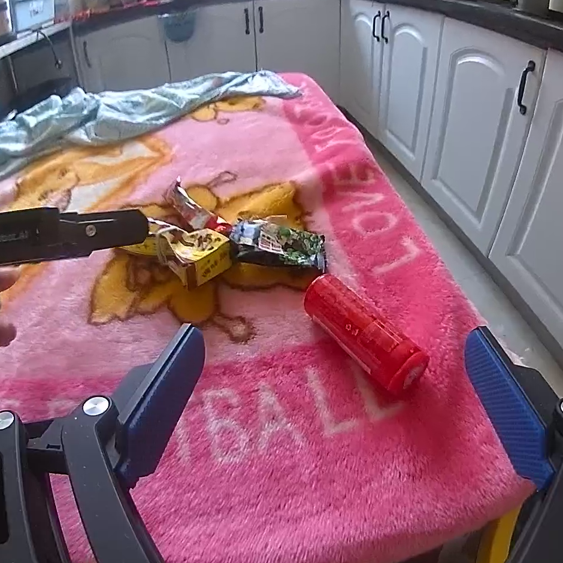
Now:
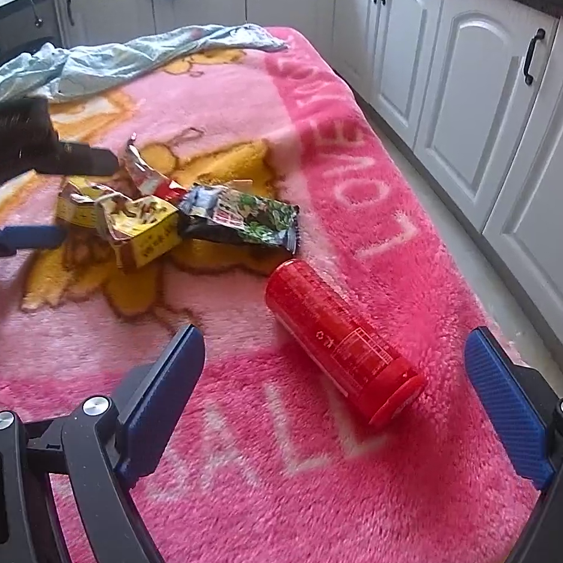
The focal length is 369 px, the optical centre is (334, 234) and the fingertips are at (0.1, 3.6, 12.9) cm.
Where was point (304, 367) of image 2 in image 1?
[336, 355]
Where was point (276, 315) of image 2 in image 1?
[313, 317]
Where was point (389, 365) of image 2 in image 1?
[400, 344]
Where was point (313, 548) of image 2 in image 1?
[348, 491]
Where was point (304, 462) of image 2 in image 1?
[339, 425]
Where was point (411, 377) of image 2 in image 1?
[416, 352]
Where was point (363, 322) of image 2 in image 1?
[379, 316]
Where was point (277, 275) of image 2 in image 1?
[312, 286]
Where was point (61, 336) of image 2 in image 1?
[131, 341]
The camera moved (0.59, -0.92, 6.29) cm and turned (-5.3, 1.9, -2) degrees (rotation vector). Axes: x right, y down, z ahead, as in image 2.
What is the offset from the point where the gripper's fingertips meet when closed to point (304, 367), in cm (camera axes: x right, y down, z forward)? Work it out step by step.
In image 1: (336, 355)
Lens distortion: small
With the camera's turn undone = (336, 355) rotated by (5.3, -1.9, 2) degrees = (320, 318)
Shift in y = 318 - 367 = -49 px
Pixels from centre = 318 - 234 = 84 px
Depth = (focal length * move down - pixels from centre * move ahead) / shift = (369 * (-0.92) - 84 * 6.29) / (-49) = (-339.48 - 528.36) / (-49) = -867.84 / (-49) = 17.7 cm
Right of the camera ~ -1.6 cm
Down from the camera ~ 6.8 cm
Offset = (right, down, depth) - fingertips = (-1.6, 6.8, 17.7) - (0.1, 3.6, 12.9) = (-1.7, 3.2, 4.8) cm
Between the fingers? no
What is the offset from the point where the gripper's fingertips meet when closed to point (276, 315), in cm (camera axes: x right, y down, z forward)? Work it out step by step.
In image 1: (313, 317)
Lens distortion: small
With the camera's turn undone = (313, 317) rotated by (5.3, -1.9, 2) degrees = (299, 281)
Shift in y = 281 - 315 = -34 px
Pixels from centre = 281 - 234 = 47 px
Depth = (focal length * move down - pixels from centre * move ahead) / shift = (369 * (-0.92) - 47 * 6.29) / (-34) = (-339.48 - 295.63) / (-34) = -635.11 / (-34) = 18.7 cm
Right of the camera = (x - centre x) * depth / focal length = (276 - 334) * 18.7 / 369 = -2.9 cm
Down from the camera = (y - centre y) * depth / focal length = (315 - 234) * 18.7 / 369 = 4.1 cm
Offset = (right, down, depth) - fingertips = (-2.9, 4.1, 18.7) - (0.1, 3.6, 12.9) = (-3.0, 0.5, 5.8) cm
Between the fingers? no
